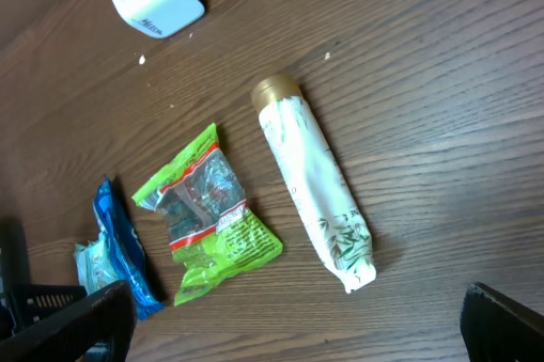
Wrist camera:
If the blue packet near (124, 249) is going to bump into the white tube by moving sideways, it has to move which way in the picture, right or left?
right
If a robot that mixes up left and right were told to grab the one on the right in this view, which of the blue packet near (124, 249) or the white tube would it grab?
the blue packet
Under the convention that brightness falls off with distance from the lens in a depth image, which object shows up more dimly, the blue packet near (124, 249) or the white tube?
the blue packet
